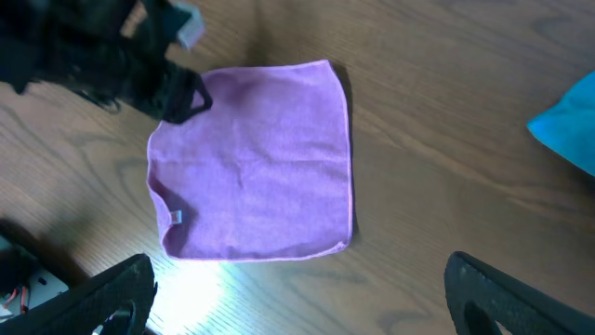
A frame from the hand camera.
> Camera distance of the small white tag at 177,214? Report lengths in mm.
It's 436 millimetres away.
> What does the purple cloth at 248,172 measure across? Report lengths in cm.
About 30.1 centimetres across.
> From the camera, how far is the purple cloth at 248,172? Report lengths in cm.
I'd say 43.9 centimetres.
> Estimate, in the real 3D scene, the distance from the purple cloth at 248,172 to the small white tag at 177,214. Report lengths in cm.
Best guess: 12.0 centimetres.
